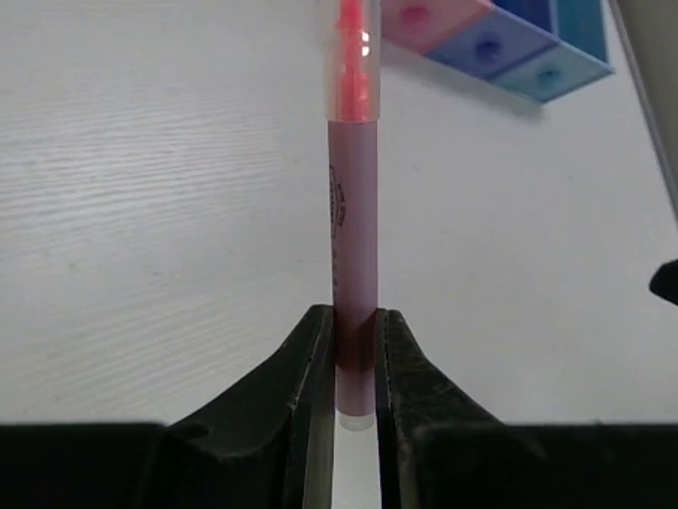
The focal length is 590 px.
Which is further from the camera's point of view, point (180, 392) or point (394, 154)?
point (394, 154)

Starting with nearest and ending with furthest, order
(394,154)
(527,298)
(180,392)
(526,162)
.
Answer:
(180,392), (394,154), (527,298), (526,162)

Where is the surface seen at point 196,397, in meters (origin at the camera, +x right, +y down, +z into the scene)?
(-0.074, 0.075, 0.314)

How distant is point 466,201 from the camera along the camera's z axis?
0.453m

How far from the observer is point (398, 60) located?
0.439m

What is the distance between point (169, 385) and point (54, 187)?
0.372 ft

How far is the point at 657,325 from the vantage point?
579mm

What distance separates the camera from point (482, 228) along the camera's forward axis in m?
0.457

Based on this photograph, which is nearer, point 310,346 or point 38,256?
point 310,346

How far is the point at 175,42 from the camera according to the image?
0.344 metres

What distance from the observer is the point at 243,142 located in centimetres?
35.6

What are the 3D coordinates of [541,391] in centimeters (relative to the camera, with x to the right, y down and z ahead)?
(16.3, 11.0, 46.1)

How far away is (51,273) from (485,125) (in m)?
0.345

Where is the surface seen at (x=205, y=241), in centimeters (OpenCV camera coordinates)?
(-7.4, -0.7, 33.2)

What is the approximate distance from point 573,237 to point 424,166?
183 mm

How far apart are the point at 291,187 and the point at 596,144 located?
0.361 metres

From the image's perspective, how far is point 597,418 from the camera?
0.495 metres

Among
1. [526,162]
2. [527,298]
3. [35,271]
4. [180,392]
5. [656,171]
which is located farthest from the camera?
[656,171]

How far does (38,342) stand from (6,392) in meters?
0.025

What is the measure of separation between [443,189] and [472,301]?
0.287 ft

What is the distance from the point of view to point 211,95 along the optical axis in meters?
0.350

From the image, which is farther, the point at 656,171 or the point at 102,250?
the point at 656,171

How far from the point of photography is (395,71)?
43.6cm
